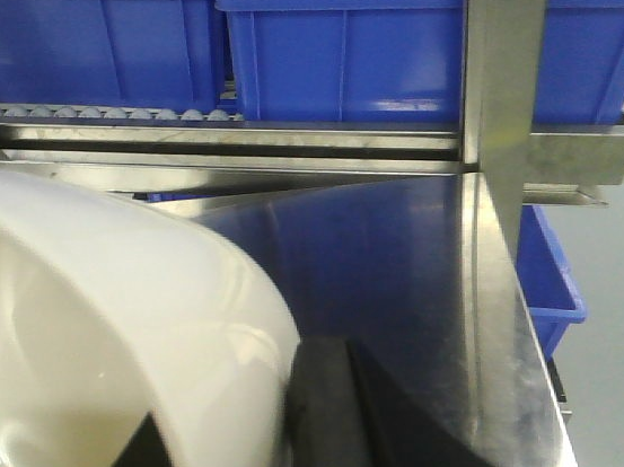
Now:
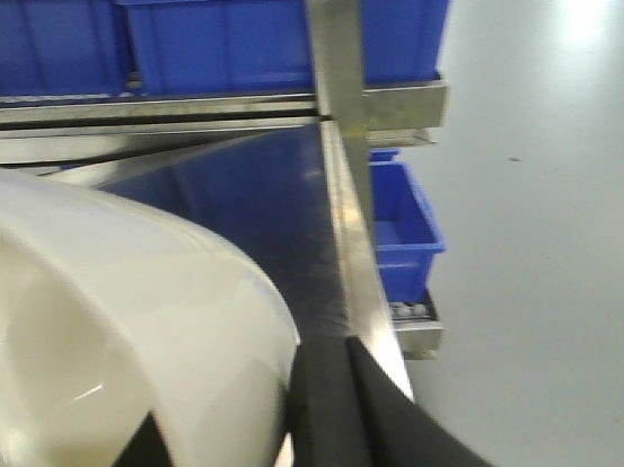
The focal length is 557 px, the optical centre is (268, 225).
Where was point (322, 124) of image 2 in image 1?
[463, 177]
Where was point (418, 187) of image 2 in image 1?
[549, 229]
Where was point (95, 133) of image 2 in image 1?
[178, 165]
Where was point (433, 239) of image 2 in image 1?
[571, 305]
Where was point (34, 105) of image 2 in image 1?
[111, 124]
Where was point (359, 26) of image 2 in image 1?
[538, 57]
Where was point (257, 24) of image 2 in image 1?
[391, 41]
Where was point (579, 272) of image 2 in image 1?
out of view
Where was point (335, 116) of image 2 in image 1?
[483, 166]
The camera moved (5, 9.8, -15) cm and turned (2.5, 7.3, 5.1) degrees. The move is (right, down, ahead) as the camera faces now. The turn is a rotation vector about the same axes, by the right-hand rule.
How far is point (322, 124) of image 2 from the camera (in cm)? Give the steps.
Match in image 1: (463, 177)
Lens distortion: small
Without the rotation = (463, 177) rotated by (-2.5, -7.3, -5.1) degrees = (382, 189)
Disparity in y = 189 - 124 = 65 px
Pixels from centre = 189 - 225 = -36 px
Depth = (focal length · move down - pixels from centre · move ahead) / disparity = (557 · 9.8 - (-36) · (-15)) / 65 = (5458.6 - 540) / 65 = 4918.6 / 65 = 75.7 cm
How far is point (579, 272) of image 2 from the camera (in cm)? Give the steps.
Match in image 1: out of view, so can't triangulate
Estimated depth ≈ 142.6 cm
